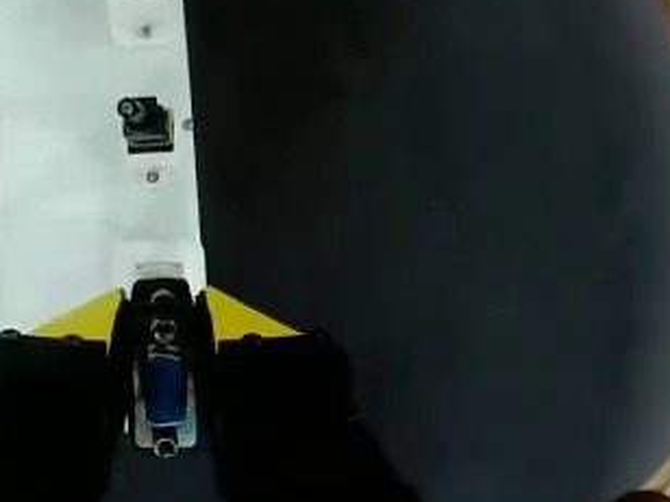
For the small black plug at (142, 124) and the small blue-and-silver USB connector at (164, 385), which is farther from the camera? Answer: The small black plug.
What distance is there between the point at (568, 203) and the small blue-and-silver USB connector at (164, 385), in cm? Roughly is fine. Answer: 23 centimeters.
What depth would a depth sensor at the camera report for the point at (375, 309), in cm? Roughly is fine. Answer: 20 centimeters.
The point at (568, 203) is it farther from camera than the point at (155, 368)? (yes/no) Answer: Yes.
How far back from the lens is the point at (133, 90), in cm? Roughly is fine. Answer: 16 centimeters.
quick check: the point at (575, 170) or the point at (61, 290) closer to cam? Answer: The point at (61, 290).
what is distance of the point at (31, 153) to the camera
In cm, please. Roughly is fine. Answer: 15 centimeters.
